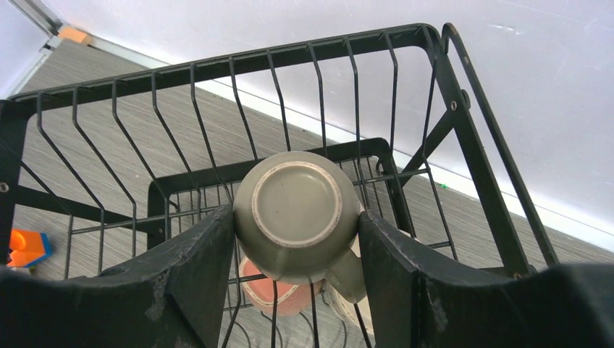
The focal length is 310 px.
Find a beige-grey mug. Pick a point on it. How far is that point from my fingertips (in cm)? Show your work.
Where the fingertips would meet: pixel (296, 215), depth: about 14.9 cm
Beige-grey mug: pixel (297, 206), depth: about 12.8 cm
Forward = object depth - fingertip depth = 12.8 - 14.9 = -2.1 cm
Right of the fingertips: about 0.1 cm
Down from the fingertips: about -0.6 cm
Straight-line distance = sqrt(forward^2 + right^2 + down^2) = sqrt((-2.1)^2 + 0.1^2 + (-0.6)^2) = 2.2 cm
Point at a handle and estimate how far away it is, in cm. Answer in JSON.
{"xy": [344, 277], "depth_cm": 14.1}
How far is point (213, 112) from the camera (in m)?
0.47
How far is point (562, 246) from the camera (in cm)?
36.8
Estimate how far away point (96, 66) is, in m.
0.51
